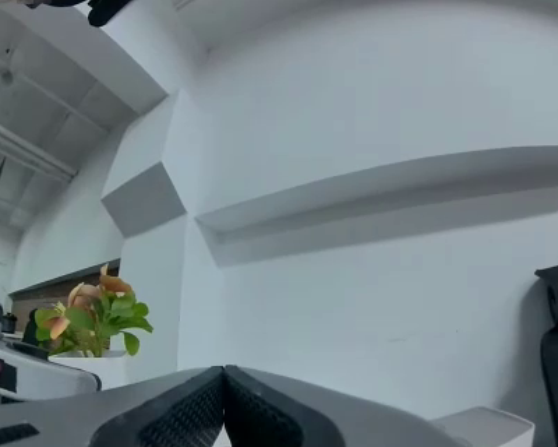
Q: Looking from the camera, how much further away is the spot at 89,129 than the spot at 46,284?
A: approx. 0.52 m
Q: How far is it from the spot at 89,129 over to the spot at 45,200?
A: approx. 2.12 m
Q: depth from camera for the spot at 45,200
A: approx. 2.35 m
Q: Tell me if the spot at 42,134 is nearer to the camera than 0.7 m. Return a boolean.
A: false
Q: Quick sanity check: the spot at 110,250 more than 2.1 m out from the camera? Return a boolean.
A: false
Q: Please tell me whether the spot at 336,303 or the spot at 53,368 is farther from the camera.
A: the spot at 336,303
